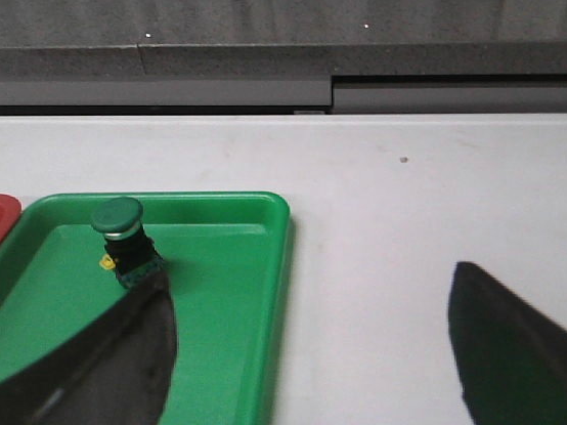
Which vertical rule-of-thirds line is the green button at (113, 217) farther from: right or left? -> Right
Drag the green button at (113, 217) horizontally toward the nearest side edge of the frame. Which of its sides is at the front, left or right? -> Left
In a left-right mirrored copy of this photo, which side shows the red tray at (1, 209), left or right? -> Right
